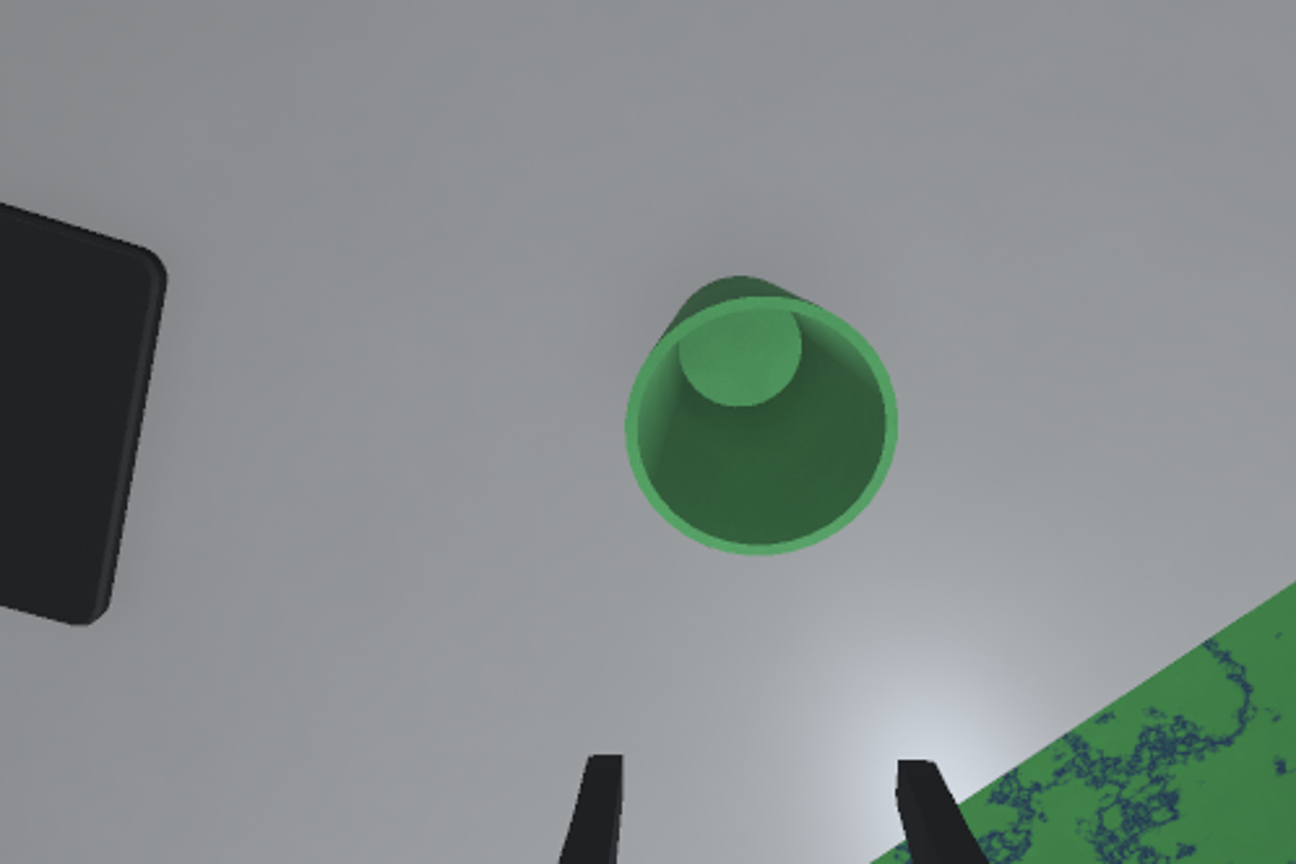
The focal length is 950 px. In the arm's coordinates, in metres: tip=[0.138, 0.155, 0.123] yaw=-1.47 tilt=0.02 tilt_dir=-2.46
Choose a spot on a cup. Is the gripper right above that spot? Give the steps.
Cup: pixel (761, 420)
Spot straight below the gripper: (710, 366)
Offset right in the image ≈ 0.017 m
Offset up in the image ≈ -0.014 m
Image right, in the arm's axes = (cos(yaw), sin(yaw)) = (cos(-1.47), sin(-1.47)) = (0.101, -0.995)
Image up, in the arm's axes = (-sin(yaw), cos(yaw)) = (0.995, 0.101)
Move = offset right × image right + offset up × image up = 0.017 × (0.101, -0.995) + (-0.014) × (0.995, 0.101) = (-0.012, -0.018) m
Target = tip + move = (0.138, 0.155) + (-0.012, -0.018) = (0.126, 0.137) m
Distance to move = √((-0.012)² + (-0.018)²) = 0.022 m
Lined up (within 0.02 m)? 0.022 ≥ 0.02, so no
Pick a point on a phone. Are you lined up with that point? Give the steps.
Phone: pixel (29, 409)
Spot straight below the gripper: (710, 366)
Offset right in the image ≈ -0.225 m
Offset up in the image ≈ -0.017 m
Image right, in the arm's axes = (cos(yaw), sin(yaw)) = (cos(-1.47), sin(-1.47)) = (0.101, -0.995)
Image up, in the arm's axes = (-sin(yaw), cos(yaw)) = (0.995, 0.101)
Move = offset right × image right + offset up × image up = -0.225 × (0.101, -0.995) + (-0.017) × (0.995, 0.101) = (-0.040, 0.222) m
Target = tip + move = (0.138, 0.155) + (-0.040, 0.222) = (0.098, 0.377) m
Distance to move = √((-0.040)² + 0.222²) = 0.226 m
Lined up (within 0.02 m)? 0.226 ≥ 0.02, so no
